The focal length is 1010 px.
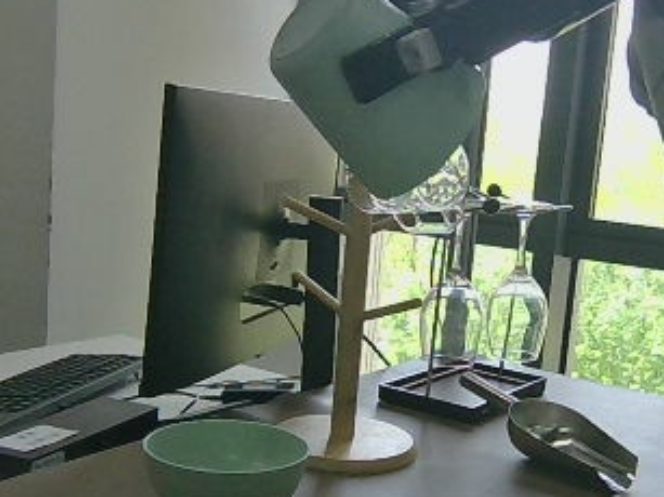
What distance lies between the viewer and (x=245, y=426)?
2.951 ft

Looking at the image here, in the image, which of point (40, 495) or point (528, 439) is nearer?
point (40, 495)

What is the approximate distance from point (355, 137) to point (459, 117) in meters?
0.048

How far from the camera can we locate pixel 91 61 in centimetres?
254.7

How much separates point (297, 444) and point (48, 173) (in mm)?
1776

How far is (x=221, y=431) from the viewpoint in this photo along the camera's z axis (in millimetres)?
893

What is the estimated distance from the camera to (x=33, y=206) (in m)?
2.506

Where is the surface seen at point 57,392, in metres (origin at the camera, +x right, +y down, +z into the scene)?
(-0.372, 0.197, 1.407)

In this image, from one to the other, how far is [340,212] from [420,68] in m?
0.814

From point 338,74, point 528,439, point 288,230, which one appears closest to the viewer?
point 338,74

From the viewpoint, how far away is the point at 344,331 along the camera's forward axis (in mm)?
986

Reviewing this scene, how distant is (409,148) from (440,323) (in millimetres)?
845

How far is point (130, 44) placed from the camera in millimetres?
2654

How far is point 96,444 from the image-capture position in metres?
1.128

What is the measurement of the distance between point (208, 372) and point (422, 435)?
10.03 inches

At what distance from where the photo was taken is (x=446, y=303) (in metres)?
1.280

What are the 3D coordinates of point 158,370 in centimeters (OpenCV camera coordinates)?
(-17.7, 12.6, 105.1)

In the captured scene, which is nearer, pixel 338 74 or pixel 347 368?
pixel 338 74

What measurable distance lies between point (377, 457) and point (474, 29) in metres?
0.603

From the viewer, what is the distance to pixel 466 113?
452mm

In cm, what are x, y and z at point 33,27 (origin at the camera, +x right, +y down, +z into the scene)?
(-69.0, -51.4, 246.4)

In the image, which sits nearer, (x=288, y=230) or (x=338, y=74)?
(x=338, y=74)

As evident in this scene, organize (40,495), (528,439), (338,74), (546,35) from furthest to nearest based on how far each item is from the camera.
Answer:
(528,439) > (40,495) > (546,35) > (338,74)
